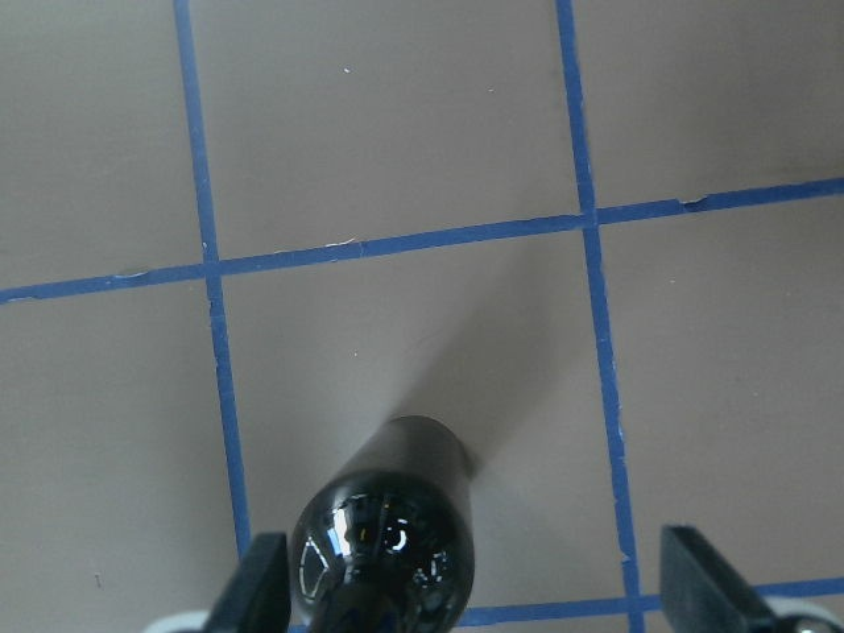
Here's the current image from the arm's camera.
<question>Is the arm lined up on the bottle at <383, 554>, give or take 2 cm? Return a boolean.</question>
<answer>False</answer>
